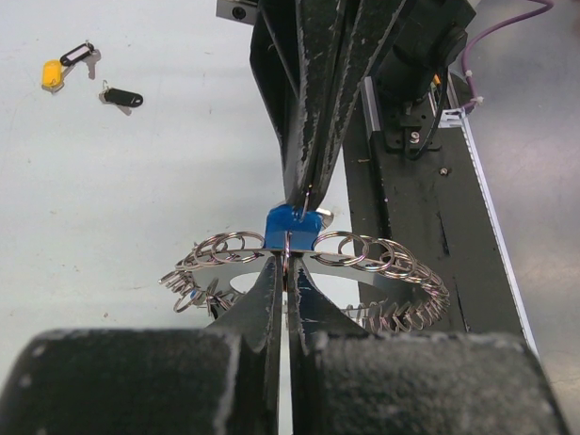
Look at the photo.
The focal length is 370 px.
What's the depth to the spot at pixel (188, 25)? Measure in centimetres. That's 54 centimetres.
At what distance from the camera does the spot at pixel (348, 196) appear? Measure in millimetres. Its depth is about 436 millimetres.
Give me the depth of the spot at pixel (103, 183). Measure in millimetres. Estimated at 411 millimetres.
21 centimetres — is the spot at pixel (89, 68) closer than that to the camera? No
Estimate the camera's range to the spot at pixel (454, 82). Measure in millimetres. I'd say 512 millimetres.
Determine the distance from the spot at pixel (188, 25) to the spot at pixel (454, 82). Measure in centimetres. Estimated: 39 centimetres.
